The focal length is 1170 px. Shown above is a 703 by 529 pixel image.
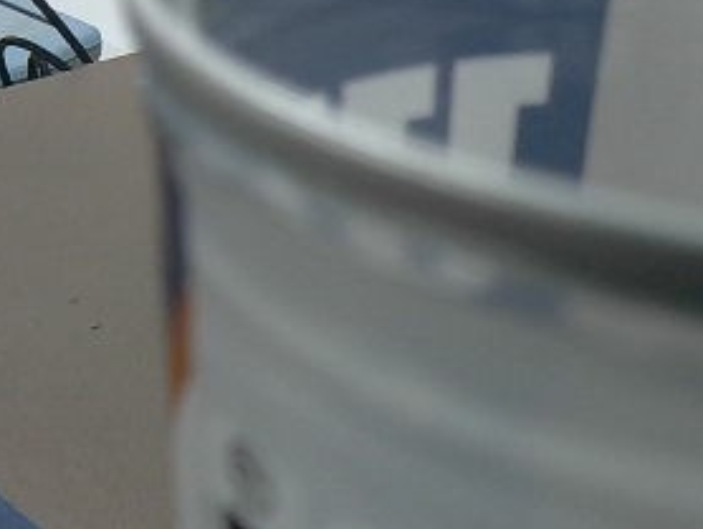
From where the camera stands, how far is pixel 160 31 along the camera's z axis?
0.120 metres

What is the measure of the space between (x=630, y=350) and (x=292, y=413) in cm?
2.9

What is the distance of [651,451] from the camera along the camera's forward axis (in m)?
0.099

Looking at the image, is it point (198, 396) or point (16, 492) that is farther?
point (16, 492)

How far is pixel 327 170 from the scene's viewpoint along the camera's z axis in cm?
9.5

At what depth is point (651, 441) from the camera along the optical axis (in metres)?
0.099

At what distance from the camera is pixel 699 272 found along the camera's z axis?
9.2 cm

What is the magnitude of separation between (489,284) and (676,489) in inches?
1.02

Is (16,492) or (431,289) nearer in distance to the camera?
(431,289)

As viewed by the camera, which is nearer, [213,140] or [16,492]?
[213,140]

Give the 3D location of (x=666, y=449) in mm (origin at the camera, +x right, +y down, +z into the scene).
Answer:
(27, 16, 99)

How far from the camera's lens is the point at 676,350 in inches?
3.51

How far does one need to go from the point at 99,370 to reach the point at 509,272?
321mm

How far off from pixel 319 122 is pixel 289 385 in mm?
22

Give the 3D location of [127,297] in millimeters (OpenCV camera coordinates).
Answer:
(-81, 12, 435)

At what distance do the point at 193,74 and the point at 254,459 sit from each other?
0.034m

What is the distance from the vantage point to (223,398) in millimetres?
104

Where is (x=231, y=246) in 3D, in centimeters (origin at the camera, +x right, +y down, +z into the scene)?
(-1.0, -0.1, 10.0)

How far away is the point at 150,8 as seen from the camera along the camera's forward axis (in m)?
0.128

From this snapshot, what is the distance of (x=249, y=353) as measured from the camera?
0.101m
